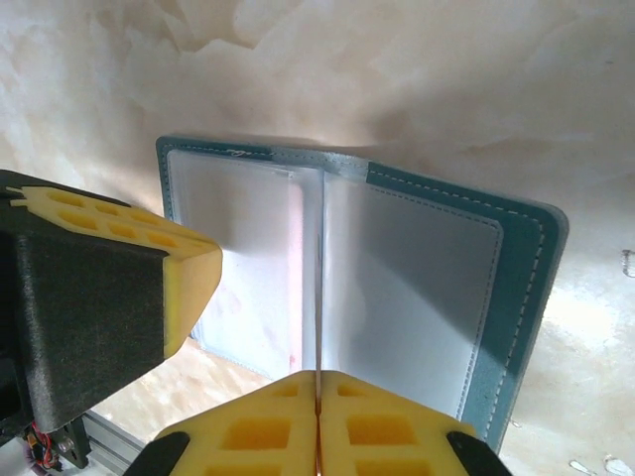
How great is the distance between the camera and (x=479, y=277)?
0.402 feet

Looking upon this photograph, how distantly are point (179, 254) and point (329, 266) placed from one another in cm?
5.6

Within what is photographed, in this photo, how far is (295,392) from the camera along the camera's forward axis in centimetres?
7.9

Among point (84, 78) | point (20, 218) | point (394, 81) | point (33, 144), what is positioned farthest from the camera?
point (33, 144)

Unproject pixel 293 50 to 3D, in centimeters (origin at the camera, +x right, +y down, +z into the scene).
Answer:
(-0.8, -6.3, 12.8)

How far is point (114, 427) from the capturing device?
0.305m

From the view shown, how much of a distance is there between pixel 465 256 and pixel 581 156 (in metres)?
0.041

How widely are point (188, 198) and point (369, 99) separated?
9.0 cm

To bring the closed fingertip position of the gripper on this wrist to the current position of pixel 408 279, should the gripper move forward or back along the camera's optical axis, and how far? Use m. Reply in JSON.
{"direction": "forward", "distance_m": 0.041}

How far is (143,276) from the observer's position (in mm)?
104

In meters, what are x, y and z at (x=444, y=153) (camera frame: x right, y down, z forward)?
(0.038, -0.027, 0.118)

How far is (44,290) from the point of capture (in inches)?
3.58

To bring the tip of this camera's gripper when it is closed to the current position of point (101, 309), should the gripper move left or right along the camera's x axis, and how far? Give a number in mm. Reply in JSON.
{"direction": "left", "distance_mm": 57}

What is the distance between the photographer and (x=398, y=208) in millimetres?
127

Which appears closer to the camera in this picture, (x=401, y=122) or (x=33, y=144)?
(x=401, y=122)

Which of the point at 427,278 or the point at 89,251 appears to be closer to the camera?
the point at 89,251

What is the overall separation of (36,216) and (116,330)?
35 mm

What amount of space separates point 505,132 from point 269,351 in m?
0.130

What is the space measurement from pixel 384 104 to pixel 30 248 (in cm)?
10.2

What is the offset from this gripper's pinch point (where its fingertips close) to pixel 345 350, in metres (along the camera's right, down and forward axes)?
(0.011, 0.008, 0.063)

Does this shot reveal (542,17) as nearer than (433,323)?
Yes

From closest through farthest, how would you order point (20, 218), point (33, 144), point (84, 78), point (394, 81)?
1. point (20, 218)
2. point (394, 81)
3. point (84, 78)
4. point (33, 144)

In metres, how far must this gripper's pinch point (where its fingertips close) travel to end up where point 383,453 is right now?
0.036

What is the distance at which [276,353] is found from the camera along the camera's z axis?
176 mm

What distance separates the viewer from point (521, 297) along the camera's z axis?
0.391ft

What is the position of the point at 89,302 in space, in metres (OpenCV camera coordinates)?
(-0.058, 0.015, 0.098)

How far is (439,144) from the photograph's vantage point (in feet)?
0.385
